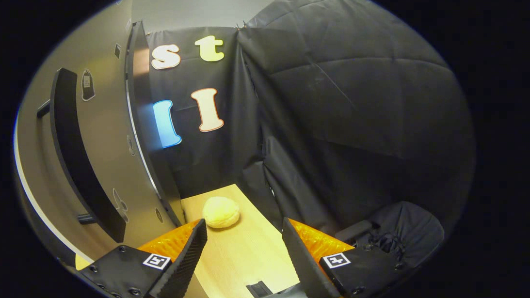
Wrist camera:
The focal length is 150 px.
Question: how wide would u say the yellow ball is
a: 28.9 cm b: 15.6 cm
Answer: b: 15.6 cm

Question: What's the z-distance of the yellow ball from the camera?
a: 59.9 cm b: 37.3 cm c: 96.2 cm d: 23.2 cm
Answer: a: 59.9 cm

